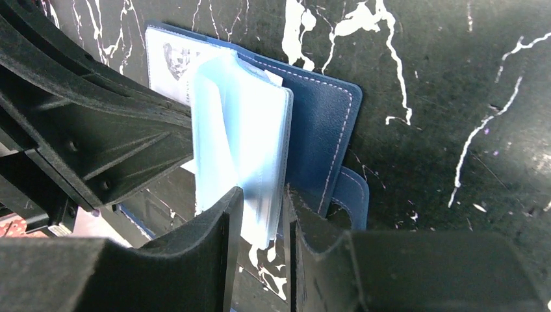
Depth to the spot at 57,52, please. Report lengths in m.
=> 0.127 m
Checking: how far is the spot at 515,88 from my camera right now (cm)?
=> 9.3 cm
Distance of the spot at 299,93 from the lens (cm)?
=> 13.7 cm
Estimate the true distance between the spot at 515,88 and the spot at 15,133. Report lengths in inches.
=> 7.3 in
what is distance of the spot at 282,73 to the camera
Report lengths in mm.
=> 139 mm
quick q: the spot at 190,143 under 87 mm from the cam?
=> No
